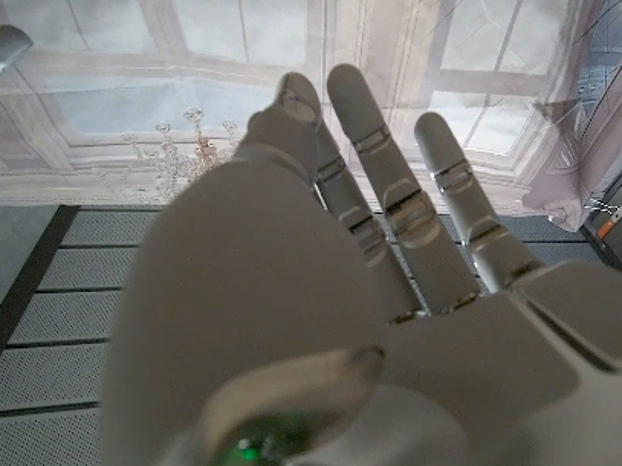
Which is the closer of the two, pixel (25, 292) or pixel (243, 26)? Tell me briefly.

The closer one is pixel (243, 26).

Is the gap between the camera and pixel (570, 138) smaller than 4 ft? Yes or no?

yes

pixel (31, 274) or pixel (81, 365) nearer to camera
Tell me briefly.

Pixel (81, 365), I think.

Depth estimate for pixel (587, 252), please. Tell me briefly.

The camera is 5.2 ft from pixel (587, 252).

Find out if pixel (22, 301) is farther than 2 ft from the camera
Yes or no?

yes

